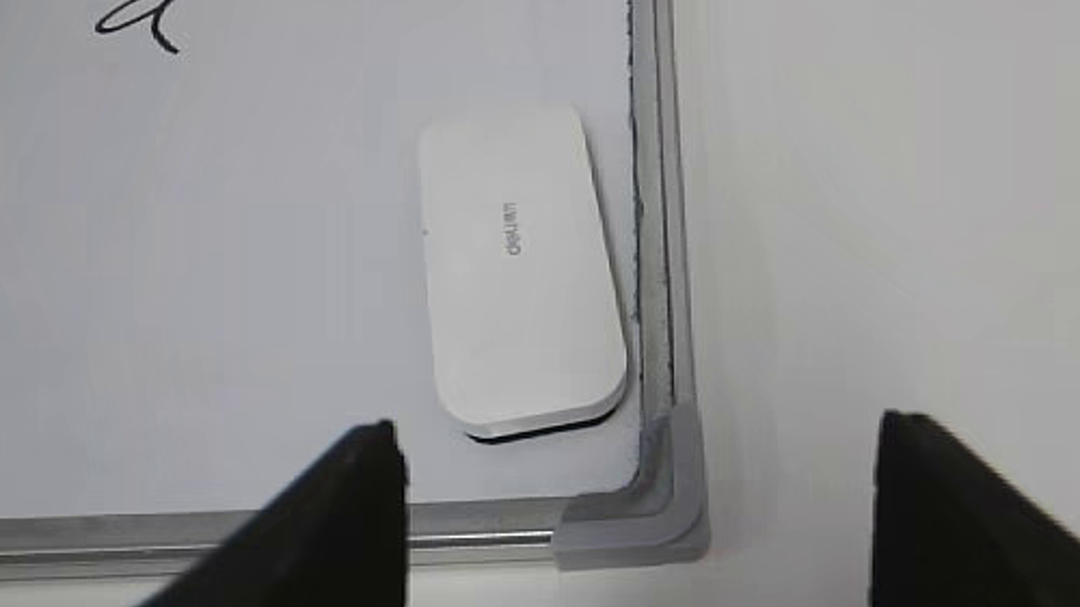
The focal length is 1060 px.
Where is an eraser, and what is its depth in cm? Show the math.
Pixel: (521, 266)
Edge pixels: (426, 290), (609, 255)
Apparent size = √((609 - 426)² + (290 - 255)²) = 186 px
Actual size ≈ 6.4 cm
Distance = focal length × actual size / apparent size = 1060 × 6.4 / 186 = 36.5 cm
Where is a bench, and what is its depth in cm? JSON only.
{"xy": [986, 113], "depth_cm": 41.9}
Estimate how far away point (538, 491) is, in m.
0.335
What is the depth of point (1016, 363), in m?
0.356
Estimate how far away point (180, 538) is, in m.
0.327
